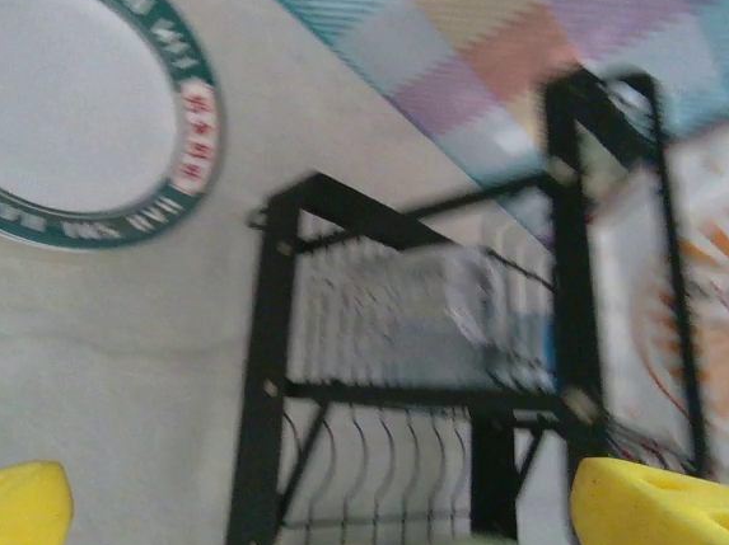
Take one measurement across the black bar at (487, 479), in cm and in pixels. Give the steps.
Real span ≈ 4.4 cm
Opposite edges: (471, 479), (517, 479)
Span in the image = 517 − 471 = 46 px
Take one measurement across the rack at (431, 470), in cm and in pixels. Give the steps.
Real span ≈ 24.7 cm
Opposite edges: (245, 385), (682, 268)
Span in the image = √((682 − 245)² + (385 − 268)²) = 452 px
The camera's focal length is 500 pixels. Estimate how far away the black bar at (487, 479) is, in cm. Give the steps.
Depth = focal length × real span / span in the image = 500 × 4.4 / 46 = 47.8 cm
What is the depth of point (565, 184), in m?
0.206
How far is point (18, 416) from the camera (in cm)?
27.4
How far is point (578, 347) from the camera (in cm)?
18.8
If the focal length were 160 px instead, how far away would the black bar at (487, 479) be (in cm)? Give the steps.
Depth = focal length × real span / span in the image = 160 × 4.4 / 46 = 15.3 cm
